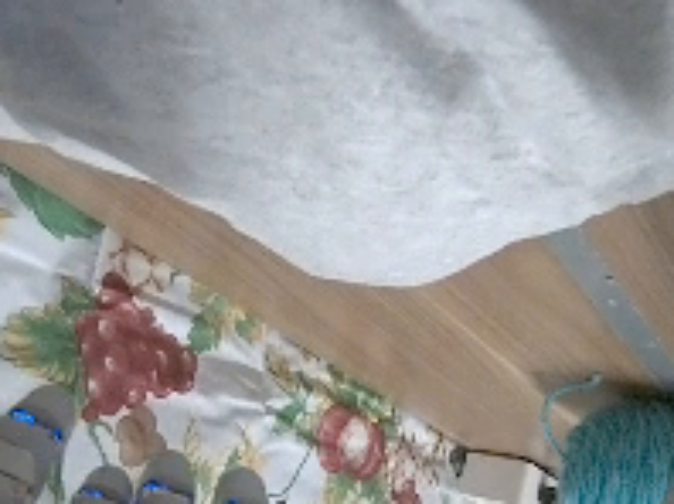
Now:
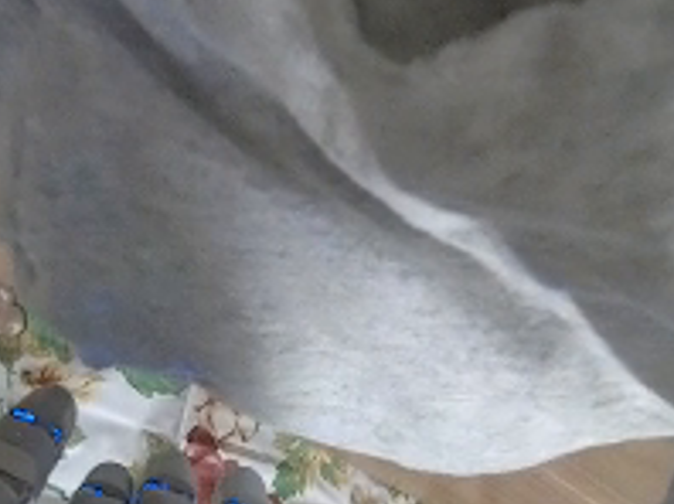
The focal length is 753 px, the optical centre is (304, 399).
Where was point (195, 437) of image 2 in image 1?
[109, 282]
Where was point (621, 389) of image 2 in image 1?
[516, 144]
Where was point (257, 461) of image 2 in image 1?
[172, 312]
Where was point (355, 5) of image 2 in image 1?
out of view
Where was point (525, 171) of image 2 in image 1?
out of view
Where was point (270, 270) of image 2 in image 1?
out of view
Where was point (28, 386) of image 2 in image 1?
out of view
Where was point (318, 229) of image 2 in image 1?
out of view
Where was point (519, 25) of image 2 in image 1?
out of view
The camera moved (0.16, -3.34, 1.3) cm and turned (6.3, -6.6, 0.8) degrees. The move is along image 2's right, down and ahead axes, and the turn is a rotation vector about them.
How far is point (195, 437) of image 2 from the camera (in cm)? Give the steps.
In image 1: (109, 282)
Lens distortion: small, but non-square pixels can throw off triangulation
Depth by eye ≈ 46.1 cm
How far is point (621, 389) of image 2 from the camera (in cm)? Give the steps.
In image 1: (516, 144)
Lens distortion: small, but non-square pixels can throw off triangulation
Depth by eye ≈ 15.4 cm
